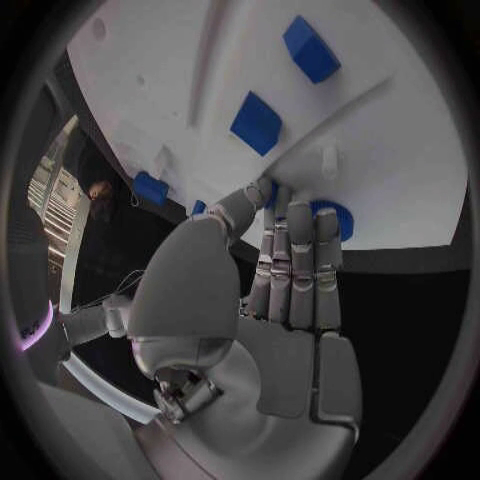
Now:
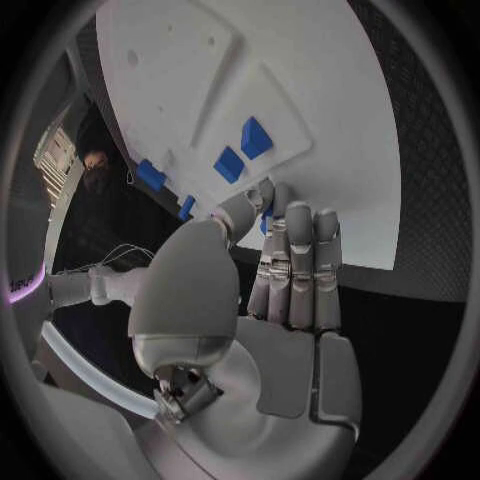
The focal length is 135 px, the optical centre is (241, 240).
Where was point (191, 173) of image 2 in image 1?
[195, 170]
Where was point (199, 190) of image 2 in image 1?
[208, 191]
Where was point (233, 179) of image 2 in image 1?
[265, 147]
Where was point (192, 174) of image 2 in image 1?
[197, 171]
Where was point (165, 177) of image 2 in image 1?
[166, 185]
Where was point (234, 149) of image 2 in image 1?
[260, 100]
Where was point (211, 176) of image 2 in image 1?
[223, 165]
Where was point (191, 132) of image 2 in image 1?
[187, 98]
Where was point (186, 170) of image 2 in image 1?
[189, 168]
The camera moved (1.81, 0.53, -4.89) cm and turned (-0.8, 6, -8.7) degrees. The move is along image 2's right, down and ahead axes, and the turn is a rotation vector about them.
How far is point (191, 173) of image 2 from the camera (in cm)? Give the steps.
Match in image 1: (195, 170)
Lens distortion: too large to triangulate
Depth ≈ 18.7 cm
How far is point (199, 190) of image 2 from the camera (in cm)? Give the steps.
Match in image 1: (208, 191)
Lens distortion: too large to triangulate
Depth ≈ 20.7 cm
